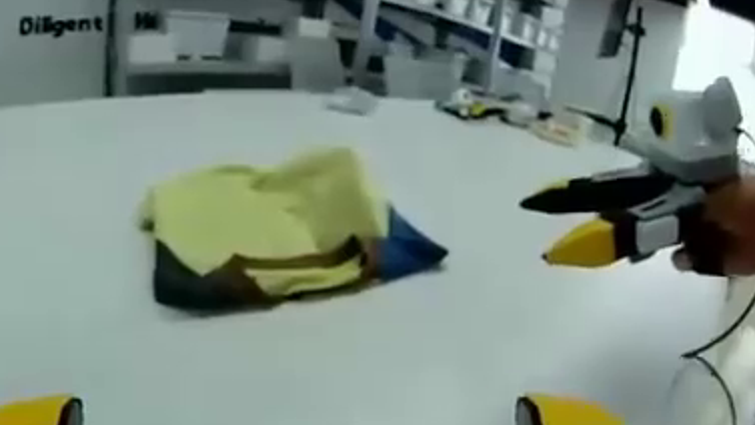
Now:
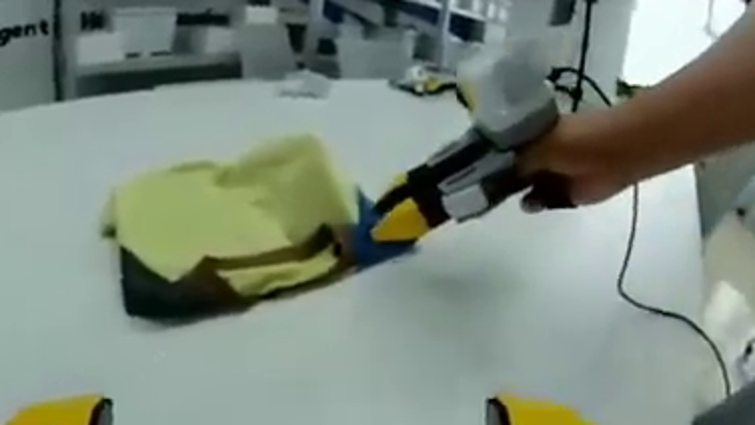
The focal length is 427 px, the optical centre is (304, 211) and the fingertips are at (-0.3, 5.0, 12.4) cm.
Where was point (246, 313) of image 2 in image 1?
[271, 312]
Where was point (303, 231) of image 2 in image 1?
[332, 240]
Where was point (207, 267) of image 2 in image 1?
[236, 265]
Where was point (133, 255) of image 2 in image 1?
[167, 249]
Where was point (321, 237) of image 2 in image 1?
[349, 247]
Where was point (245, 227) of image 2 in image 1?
[277, 231]
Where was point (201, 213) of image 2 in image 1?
[235, 215]
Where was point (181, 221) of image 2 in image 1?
[215, 221]
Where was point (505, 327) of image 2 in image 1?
[524, 346]
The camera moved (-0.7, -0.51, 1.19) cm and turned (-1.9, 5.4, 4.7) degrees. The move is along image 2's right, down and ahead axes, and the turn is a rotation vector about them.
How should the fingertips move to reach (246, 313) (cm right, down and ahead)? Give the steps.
Same point in image 1: (271, 312)
Lens distortion: small
With the camera's turn undone = (271, 312) rotated by (1.9, -5.4, -4.7) degrees = (238, 302)
Parallax in y = 302 - 313 = -11 px
Pixels from centre = 302 - 211 = 91 px
Depth = (focal length · move down - pixels from centre · move ahead) / parallax = (427 · (-0.51) - 91 · 1.19) / (-11) = (-217.77 - 108.29) / (-11) = -326.06 / (-11) = 29.6 cm
Right of the camera ≈ -4.1 cm
Down from the camera ≈ 7.3 cm
From the fingertips = (right, down, depth) - fingertips = (-4.1, 7.3, 29.6) - (-0.3, 5.0, 12.4) = (-3.8, 2.3, 17.2) cm
If I closed now, would that point be between the fingertips? no
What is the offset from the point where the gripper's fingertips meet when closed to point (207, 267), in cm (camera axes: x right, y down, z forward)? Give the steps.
Same point in image 1: (236, 265)
Lens distortion: small
With the camera's turn undone = (236, 265) rotated by (1.9, -5.4, -4.7) degrees = (199, 259)
Parallax in x = 199 - 207 = -8 px, too small to triangulate
Depth by eye ≈ 30.0 cm
Right of the camera ≈ -7.0 cm
Down from the camera ≈ 4.0 cm
From the fingertips = (right, down, depth) - fingertips = (-7.0, 4.0, 30.0) - (-0.3, 5.0, 12.4) = (-6.7, -1.0, 17.6) cm
If I closed now, would that point be between the fingertips? no
